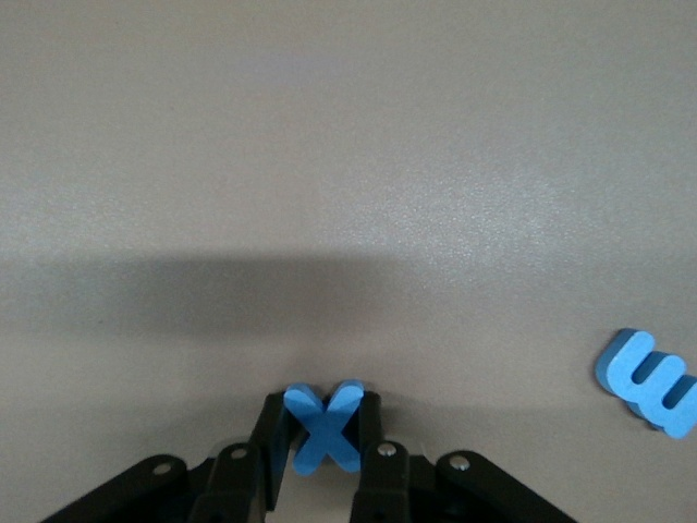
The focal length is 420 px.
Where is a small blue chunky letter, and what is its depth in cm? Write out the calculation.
Location: (649, 378)
Endpoints: (631, 410), (675, 355)
Size in pixels = sqrt((675 - 631)**2 + (410 - 355)**2) = 70 px
Real size ~ 2.5 cm
Depth = focal length * real size / size in pixels = 420 * 2.5 / 70 = 15.0 cm
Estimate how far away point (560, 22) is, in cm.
15.5
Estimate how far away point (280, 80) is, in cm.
15.8
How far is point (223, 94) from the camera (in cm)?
15.8
